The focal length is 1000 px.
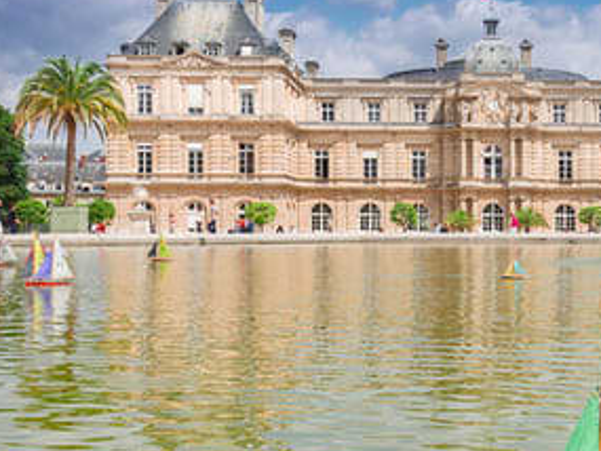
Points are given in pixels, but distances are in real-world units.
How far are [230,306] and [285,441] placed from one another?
1079 centimetres

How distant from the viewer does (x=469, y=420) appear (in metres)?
8.48

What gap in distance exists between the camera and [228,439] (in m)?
8.12

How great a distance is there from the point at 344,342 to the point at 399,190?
2489 inches

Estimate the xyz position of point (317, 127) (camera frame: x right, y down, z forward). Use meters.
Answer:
(1.42, -7.38, 77.26)

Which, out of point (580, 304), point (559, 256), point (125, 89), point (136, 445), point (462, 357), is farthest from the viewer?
point (125, 89)

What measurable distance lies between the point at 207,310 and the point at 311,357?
5930mm

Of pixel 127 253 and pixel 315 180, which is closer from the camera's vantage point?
pixel 127 253

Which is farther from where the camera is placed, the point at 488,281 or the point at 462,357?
the point at 488,281

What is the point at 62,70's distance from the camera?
5836 cm

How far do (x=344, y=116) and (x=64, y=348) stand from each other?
66.8m

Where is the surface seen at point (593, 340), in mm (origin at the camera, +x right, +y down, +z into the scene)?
(3985, 1560, 13198)

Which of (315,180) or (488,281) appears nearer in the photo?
(488,281)

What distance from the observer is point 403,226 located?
71.9 m

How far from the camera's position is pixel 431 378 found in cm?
1062

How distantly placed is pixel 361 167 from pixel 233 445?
6983 cm

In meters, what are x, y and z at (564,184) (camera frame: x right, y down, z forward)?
(19.78, -3.20, 73.75)

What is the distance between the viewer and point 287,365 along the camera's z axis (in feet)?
38.4

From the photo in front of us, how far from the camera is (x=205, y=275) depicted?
90.9ft

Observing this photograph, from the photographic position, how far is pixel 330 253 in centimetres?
4112

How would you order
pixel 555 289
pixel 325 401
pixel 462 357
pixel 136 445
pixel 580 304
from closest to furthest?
pixel 136 445 < pixel 325 401 < pixel 462 357 < pixel 580 304 < pixel 555 289

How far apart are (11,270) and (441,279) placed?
1275cm

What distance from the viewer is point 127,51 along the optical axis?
245ft
